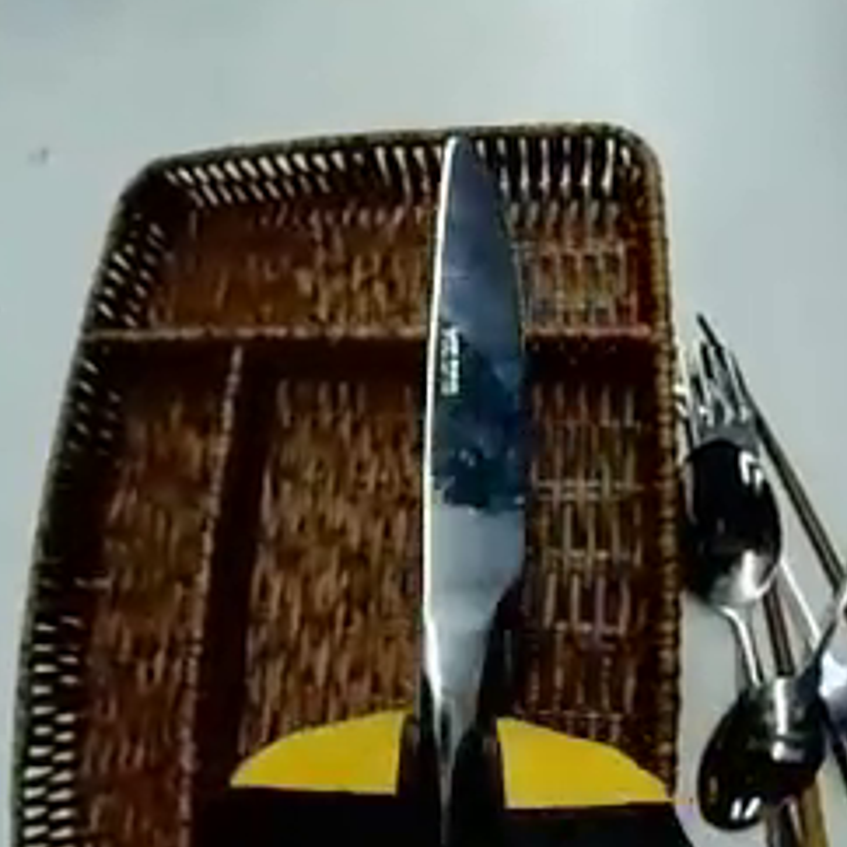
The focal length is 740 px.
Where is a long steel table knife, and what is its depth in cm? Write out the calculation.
Position in the image: (474, 467)
Endpoints: (424, 489), (525, 491)
Size in pixels = sqrt((525 - 424)**2 + (491 - 489)**2) = 101 px
Actual size ~ 1.8 cm
Distance = focal length * actual size / size in pixels = 740 * 1.8 / 101 = 13.2 cm
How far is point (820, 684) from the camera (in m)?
0.241
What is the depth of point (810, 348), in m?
0.304
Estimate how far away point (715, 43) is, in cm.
38.2
